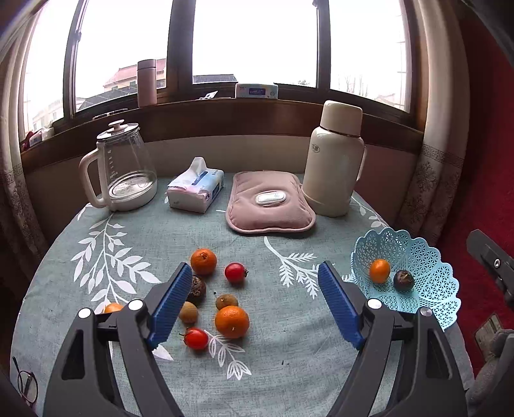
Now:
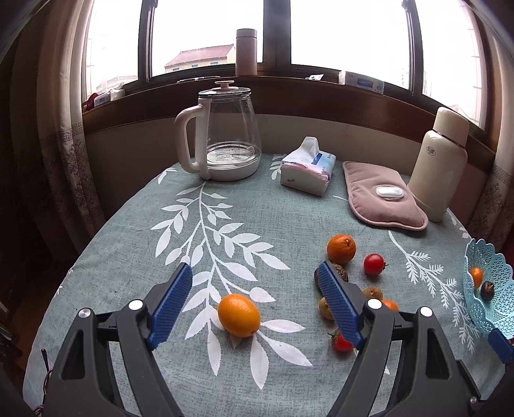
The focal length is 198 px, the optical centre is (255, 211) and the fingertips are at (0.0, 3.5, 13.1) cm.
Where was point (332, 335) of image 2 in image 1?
[183, 335]
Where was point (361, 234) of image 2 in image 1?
[232, 245]
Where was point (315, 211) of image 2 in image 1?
[191, 228]
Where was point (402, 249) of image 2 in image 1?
[278, 253]
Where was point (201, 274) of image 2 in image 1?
[101, 291]
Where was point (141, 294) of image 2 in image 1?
[67, 309]
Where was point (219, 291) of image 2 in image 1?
[111, 303]
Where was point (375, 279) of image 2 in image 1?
[240, 286]
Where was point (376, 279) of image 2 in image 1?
[241, 286]
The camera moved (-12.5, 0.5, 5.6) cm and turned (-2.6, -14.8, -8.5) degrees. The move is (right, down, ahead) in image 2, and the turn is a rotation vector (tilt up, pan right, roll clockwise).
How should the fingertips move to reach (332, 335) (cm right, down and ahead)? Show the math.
In image 1: (183, 335)
Lens distortion: too large to triangulate
Estimated depth ≈ 15.1 cm
Right of the camera ≈ 7.3 cm
Down from the camera ≈ 11.7 cm
Offset = (right, down, depth) - fingertips = (7.3, 11.7, 15.1) - (0.0, 3.5, 13.1) = (7.3, 8.2, 2.0) cm
Between the fingers? no
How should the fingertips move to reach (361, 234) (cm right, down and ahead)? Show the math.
In image 1: (232, 245)
Lens distortion: too large to triangulate
Estimated depth ≈ 27.7 cm
Right of the camera ≈ 16.7 cm
Down from the camera ≈ 3.6 cm
Offset = (right, down, depth) - fingertips = (16.7, 3.6, 27.7) - (0.0, 3.5, 13.1) = (16.7, 0.1, 14.6) cm
Between the fingers? no
